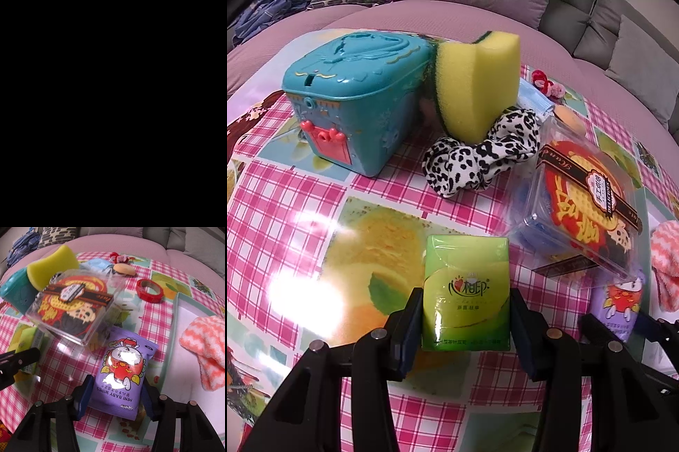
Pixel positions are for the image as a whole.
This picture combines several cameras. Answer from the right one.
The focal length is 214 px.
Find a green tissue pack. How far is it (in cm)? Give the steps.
Location: (466, 296)
Endpoints: (423, 292), (509, 293)
Size in the image = √((509 - 423)² + (293 - 292)²) = 86 px
Actual size ≈ 4.5 cm
Distance = focal length × actual size / size in the image = 214 × 4.5 / 86 = 11.2 cm
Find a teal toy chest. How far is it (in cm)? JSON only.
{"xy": [353, 104], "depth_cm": 7.5}
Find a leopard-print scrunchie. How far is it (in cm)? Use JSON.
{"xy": [482, 157], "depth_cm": 11.7}
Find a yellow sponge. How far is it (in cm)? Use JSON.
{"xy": [476, 87], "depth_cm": 10.1}
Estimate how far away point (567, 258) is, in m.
0.117
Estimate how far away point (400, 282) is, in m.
0.130
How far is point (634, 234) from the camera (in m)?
0.119
